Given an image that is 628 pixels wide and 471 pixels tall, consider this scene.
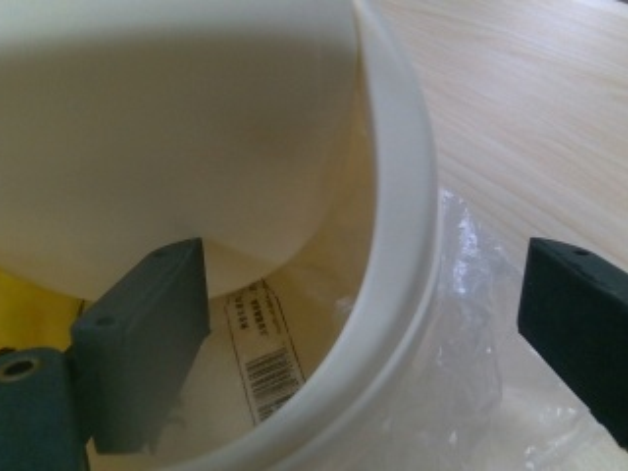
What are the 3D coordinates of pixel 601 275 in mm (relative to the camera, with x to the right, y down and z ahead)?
(54, 8, 78)

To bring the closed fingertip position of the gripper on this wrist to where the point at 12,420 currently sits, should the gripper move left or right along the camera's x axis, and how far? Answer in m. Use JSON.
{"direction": "left", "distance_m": 0.048}

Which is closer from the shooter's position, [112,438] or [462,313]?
[112,438]

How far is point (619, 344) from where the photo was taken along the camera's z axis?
0.230 feet

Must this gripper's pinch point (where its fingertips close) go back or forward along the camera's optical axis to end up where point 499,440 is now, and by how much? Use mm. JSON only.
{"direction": "forward", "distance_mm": 73}

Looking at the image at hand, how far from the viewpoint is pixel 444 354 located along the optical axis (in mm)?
209

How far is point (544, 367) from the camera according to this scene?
199 millimetres

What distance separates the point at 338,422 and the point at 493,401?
150 millimetres

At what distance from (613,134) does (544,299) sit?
247mm

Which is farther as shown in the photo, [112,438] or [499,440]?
[499,440]

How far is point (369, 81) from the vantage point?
0.07 meters

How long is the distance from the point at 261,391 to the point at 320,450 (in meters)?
0.14

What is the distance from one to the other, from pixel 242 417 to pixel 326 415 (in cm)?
14.6

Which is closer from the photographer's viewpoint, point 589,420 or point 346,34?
point 346,34

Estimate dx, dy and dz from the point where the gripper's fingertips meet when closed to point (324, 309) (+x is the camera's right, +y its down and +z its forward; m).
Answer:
(-0.006, 0.033, 0.115)

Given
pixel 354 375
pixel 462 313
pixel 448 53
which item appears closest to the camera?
pixel 354 375

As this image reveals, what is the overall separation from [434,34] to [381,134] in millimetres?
334

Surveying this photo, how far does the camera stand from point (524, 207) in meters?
0.25

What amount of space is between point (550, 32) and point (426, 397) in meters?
0.31

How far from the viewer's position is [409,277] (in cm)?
7.6

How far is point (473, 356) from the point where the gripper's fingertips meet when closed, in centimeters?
12.7

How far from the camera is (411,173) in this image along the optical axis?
7.7 centimetres

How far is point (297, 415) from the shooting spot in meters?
0.07

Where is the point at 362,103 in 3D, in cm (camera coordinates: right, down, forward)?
(0.9, -2.5, 7.9)

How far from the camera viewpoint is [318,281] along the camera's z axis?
0.23 m

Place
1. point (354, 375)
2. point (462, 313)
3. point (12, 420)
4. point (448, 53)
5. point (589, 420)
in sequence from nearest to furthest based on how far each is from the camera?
point (12, 420)
point (354, 375)
point (589, 420)
point (462, 313)
point (448, 53)

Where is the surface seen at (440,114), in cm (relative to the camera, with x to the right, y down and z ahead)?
(9.1, -8.6, 30.2)
